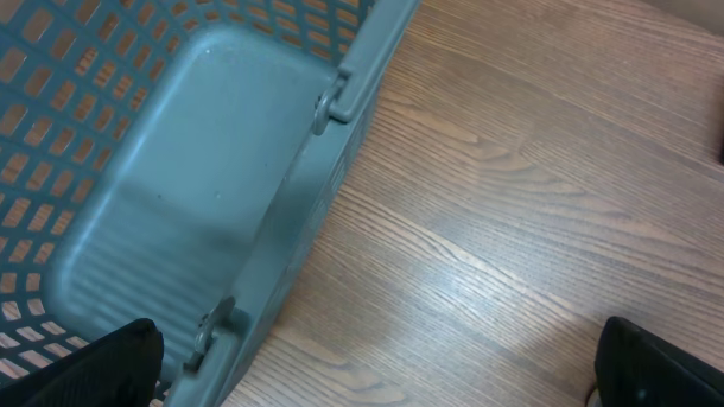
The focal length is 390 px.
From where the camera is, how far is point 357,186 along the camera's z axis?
432mm

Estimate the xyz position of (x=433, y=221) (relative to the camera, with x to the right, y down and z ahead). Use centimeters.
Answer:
(7.9, 1.9, 42.2)

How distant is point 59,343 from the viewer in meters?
0.358

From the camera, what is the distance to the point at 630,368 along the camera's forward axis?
0.269 ft

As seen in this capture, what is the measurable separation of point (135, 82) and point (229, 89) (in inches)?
3.72

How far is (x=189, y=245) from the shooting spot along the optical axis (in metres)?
0.415

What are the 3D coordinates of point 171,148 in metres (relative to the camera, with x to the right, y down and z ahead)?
(-0.215, -0.062, 0.437)

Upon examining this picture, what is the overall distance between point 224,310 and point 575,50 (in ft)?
1.604

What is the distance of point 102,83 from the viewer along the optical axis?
0.370 m

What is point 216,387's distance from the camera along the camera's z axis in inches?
5.45

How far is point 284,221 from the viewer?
0.149 meters

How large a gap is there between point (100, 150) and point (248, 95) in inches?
6.46

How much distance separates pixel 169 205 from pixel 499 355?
1.268ft

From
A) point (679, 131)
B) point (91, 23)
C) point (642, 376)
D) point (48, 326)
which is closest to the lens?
point (642, 376)

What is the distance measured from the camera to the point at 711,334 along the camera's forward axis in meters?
0.390

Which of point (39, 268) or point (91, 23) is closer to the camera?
point (91, 23)

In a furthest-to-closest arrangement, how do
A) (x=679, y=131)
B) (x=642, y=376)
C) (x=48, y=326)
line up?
(x=679, y=131) → (x=48, y=326) → (x=642, y=376)

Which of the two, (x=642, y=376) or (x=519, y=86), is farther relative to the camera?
(x=519, y=86)

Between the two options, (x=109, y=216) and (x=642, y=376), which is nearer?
(x=642, y=376)

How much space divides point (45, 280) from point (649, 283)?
630mm

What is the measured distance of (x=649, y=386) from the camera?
3.01 inches

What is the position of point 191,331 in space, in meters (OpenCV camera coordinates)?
(-0.176, 0.133, 0.399)

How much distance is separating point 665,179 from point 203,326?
491mm
